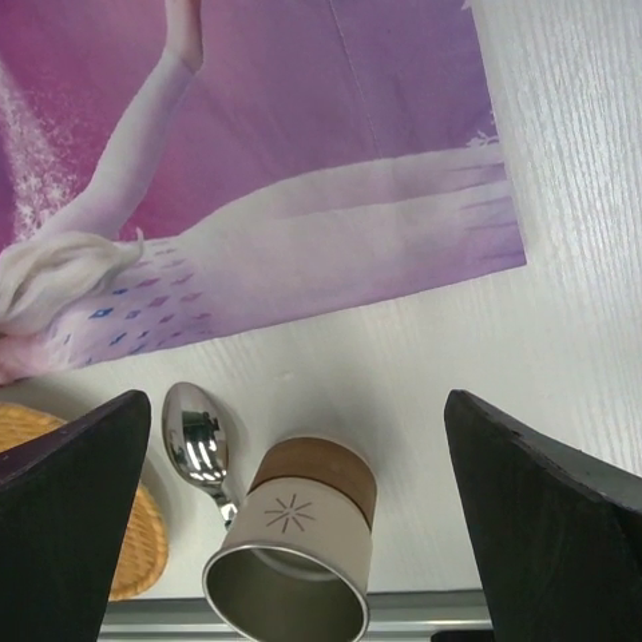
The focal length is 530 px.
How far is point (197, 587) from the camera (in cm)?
38.5
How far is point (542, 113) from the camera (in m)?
0.192
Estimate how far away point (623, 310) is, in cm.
22.1
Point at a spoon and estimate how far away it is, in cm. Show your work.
Position in the image: (194, 431)
Endpoints: (169, 459), (228, 452)
Size in pixels = √((228 − 169)² + (459 − 452)²) = 59 px
Actual size ≈ 3.6 cm
Depth = focal length × actual size ÷ size in pixels = 530 × 3.6 ÷ 59 = 32.3 cm
